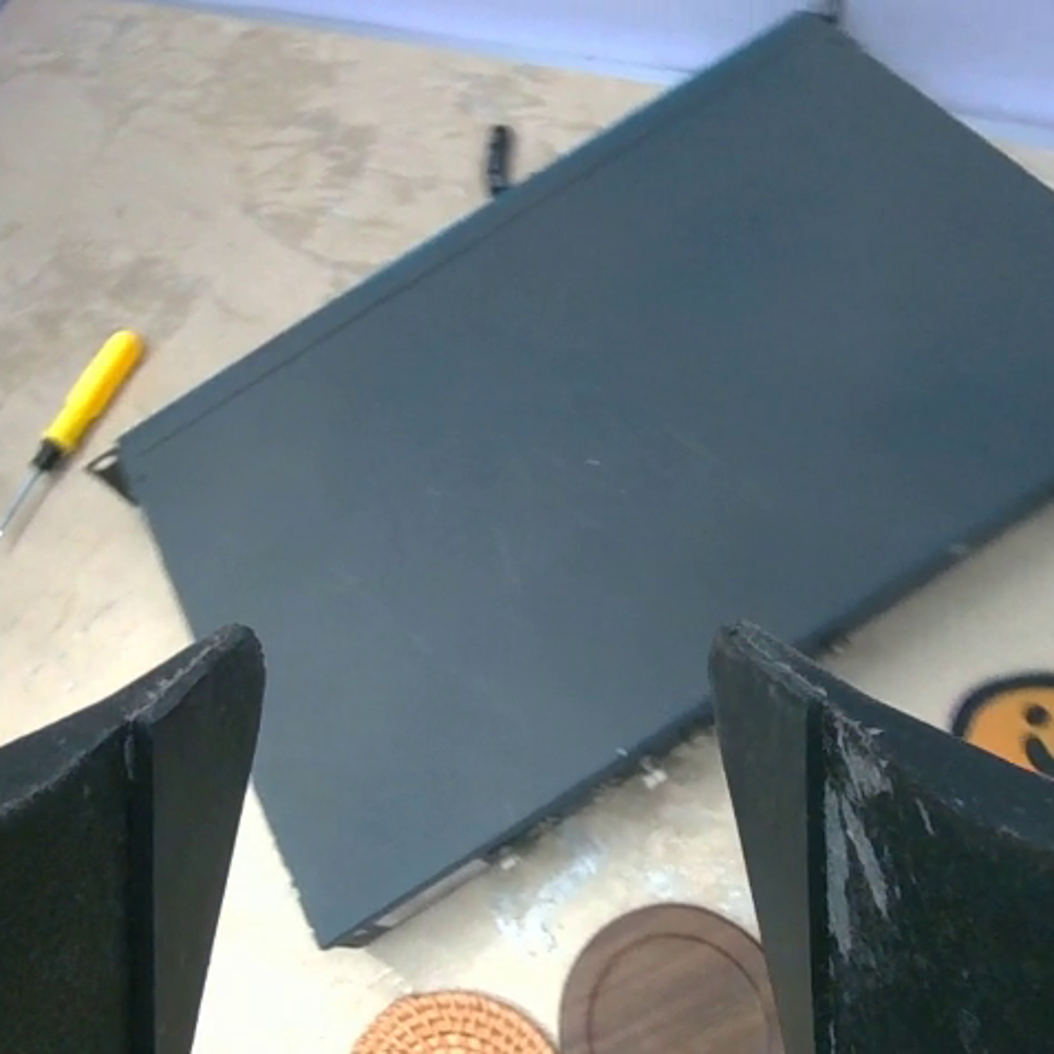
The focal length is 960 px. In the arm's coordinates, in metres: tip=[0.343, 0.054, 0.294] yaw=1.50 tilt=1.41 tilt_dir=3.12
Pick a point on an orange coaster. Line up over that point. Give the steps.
Orange coaster: at (435, 1015)
Spot straight below the gripper: (674, 898)
Gap right in the picture ≈ -0.099 m
Gap up in the picture ≈ -0.041 m
Picture right, in the arm's axes = (cos(yaw), sin(yaw)) = (cos(1.50), sin(1.50)) = (0.071, 0.997)
Picture up, in the arm's axes = (-sin(yaw), cos(yaw)) = (-0.997, 0.071)
Move = gap right × picture right + gap up × picture up = -0.099 × (0.071, 0.997) + (-0.041) × (-0.997, 0.071) = (0.034, -0.102) m
Goal = tip + move = (0.343, 0.054) + (0.034, -0.102) = (0.377, -0.048) m
Length of the move = √(0.034² + (-0.102)²) = 0.108 m
Lined up before moving (within 0.02 m)? 0.108 ≥ 0.02, so no
